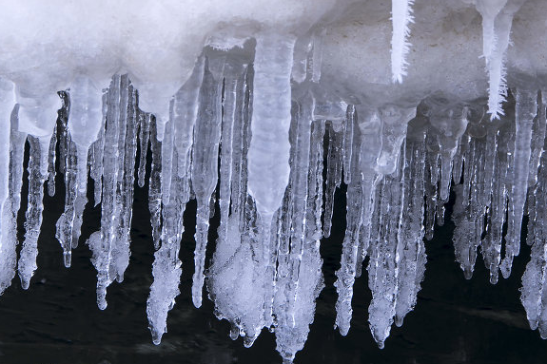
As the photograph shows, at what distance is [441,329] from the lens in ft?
19.0

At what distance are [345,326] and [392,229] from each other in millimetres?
503

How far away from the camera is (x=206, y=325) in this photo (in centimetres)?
559

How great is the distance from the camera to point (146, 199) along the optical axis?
26.3 feet

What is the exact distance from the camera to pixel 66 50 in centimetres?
341

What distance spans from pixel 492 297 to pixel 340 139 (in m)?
1.35

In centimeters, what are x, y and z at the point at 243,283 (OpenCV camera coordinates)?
(-13, 43, 525)

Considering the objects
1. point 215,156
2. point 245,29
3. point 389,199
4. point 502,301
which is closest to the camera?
point 245,29

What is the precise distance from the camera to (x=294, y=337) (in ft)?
15.3

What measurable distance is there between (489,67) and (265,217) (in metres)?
0.79

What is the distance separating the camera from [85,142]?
3628 mm

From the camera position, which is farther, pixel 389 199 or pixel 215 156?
pixel 389 199

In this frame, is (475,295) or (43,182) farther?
(475,295)

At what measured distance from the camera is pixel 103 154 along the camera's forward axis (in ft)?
14.3

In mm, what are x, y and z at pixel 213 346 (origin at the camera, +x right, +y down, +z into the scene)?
(-259, 712, 5337)

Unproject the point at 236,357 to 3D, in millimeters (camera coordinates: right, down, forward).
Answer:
(-157, 744, 5215)

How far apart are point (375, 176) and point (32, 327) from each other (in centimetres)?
192

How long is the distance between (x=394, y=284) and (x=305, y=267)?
0.43 m

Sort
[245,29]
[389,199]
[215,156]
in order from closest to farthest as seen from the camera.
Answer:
1. [245,29]
2. [215,156]
3. [389,199]

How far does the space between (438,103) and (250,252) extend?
132 centimetres

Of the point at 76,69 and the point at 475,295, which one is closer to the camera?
the point at 76,69

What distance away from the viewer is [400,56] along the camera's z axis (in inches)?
124

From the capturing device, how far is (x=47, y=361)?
4.92 meters
